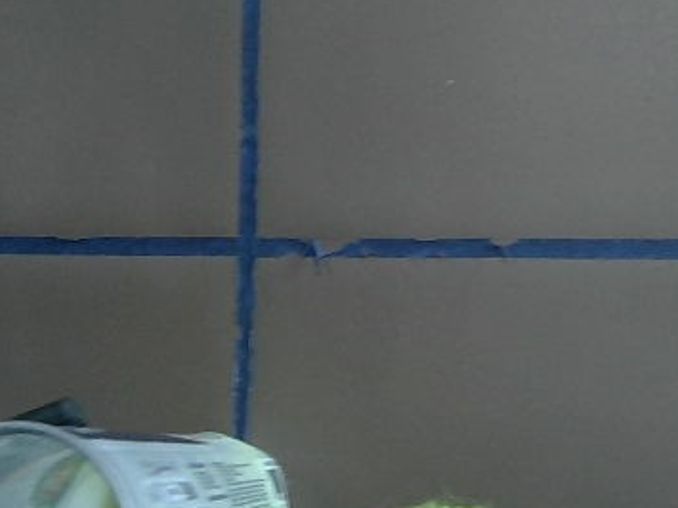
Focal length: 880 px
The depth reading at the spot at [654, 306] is 42.0 centimeters.
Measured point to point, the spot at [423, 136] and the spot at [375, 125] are 2.5 centimeters apart.
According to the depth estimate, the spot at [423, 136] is 45.0 centimeters from the camera.
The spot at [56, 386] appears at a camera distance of 46.7 centimeters.
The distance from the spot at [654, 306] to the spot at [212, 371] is 22.2 centimeters.
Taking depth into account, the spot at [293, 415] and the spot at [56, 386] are 12.8 centimeters apart.
